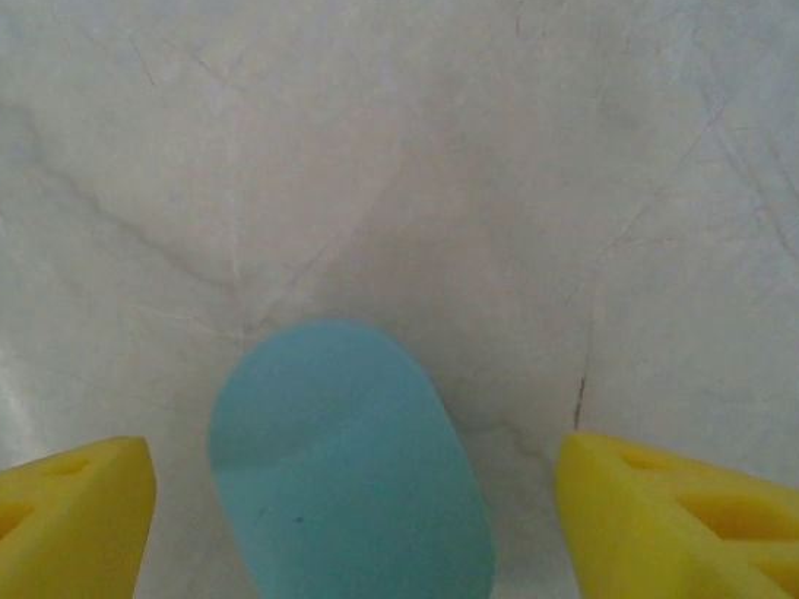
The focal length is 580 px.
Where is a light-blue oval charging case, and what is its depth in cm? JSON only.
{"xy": [345, 481], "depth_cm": 9.2}
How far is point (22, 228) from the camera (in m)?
0.124
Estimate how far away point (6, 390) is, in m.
0.122
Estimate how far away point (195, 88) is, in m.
0.123
